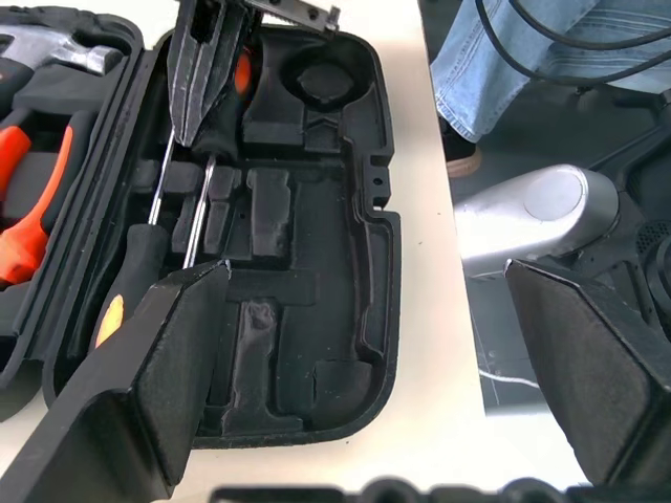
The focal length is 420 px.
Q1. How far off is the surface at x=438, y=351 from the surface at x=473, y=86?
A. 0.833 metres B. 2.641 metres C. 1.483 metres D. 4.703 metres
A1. A

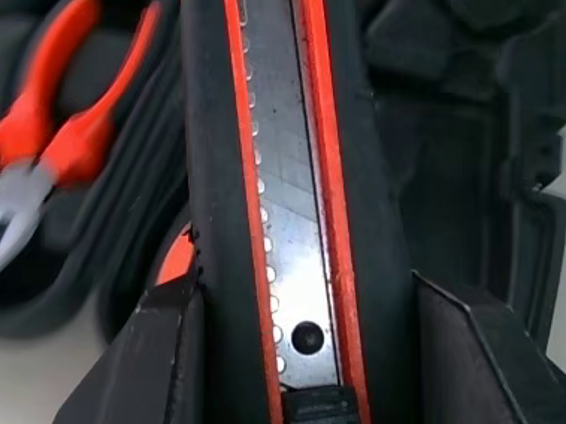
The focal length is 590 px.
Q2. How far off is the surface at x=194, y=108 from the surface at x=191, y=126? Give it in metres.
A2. 0.003 metres.

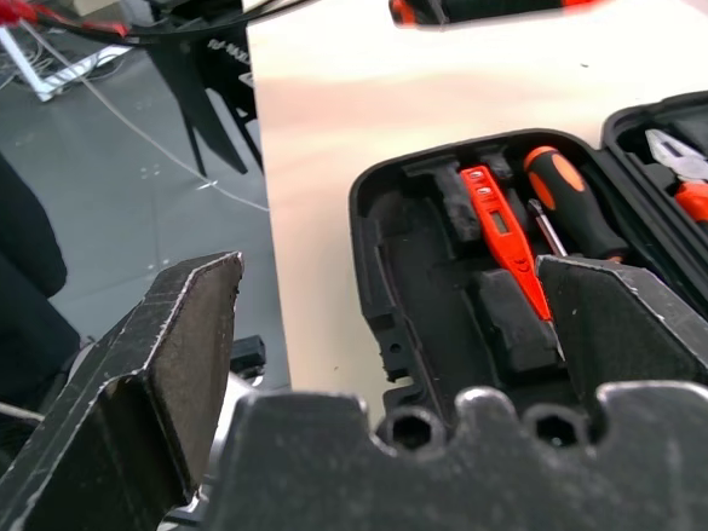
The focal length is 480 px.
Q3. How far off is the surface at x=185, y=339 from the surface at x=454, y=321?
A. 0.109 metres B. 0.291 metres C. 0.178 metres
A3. C

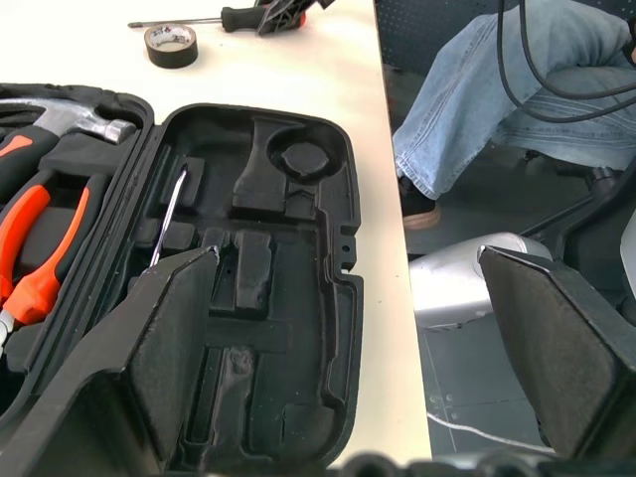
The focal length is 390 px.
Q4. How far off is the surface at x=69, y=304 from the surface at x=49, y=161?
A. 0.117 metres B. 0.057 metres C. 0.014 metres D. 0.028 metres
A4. A

